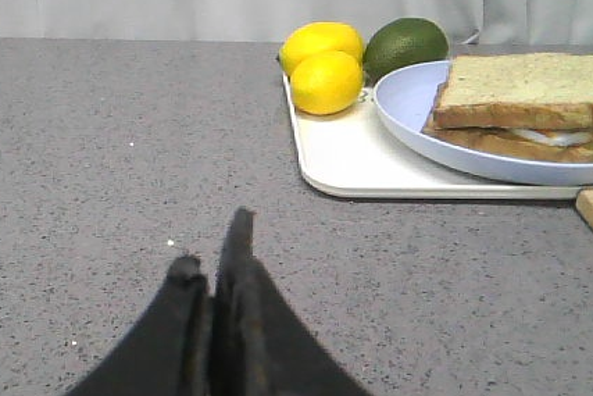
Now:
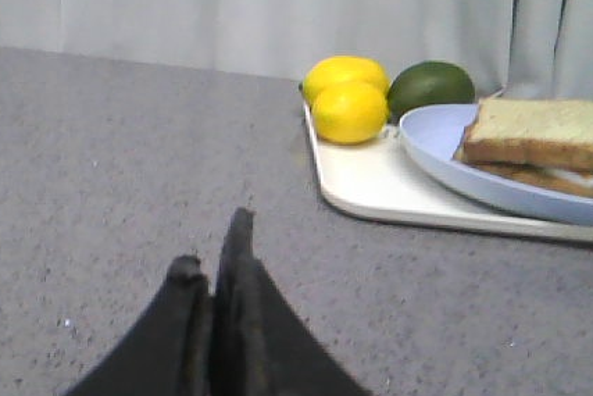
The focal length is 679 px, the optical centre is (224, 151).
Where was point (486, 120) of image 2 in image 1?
[455, 83]
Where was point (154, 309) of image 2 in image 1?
on the gripper
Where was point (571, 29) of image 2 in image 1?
out of view
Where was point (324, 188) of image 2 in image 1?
[304, 170]
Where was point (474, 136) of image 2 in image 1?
[443, 104]
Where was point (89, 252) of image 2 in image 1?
[88, 265]
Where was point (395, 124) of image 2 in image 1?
[371, 87]
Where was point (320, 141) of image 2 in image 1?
[299, 115]
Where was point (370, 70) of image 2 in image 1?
[344, 36]
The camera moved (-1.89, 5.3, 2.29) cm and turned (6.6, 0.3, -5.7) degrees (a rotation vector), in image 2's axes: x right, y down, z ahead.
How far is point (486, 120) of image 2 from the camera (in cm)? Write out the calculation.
Match in image 1: (455, 83)
Lens distortion: small
Corrected for the turn = (455, 83) rotated by (-6.6, -0.3, 5.7) degrees = (452, 184)
Disparity in y = 184 − 120 = 64 px
Pixels from centre = 184 − 151 = 33 px
Depth = (focal length × move down − pixels from centre × move ahead) ÷ disparity = (679 × 5.3 − 33 × 2.29) ÷ 64 = (3598.7 − 75.57) ÷ 64 = 3523.13 ÷ 64 = 55.0 cm
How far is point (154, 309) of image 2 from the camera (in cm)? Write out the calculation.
Match in image 1: it moves with the camera, so can't triangulate
Estimated depth ≈ 10.0 cm
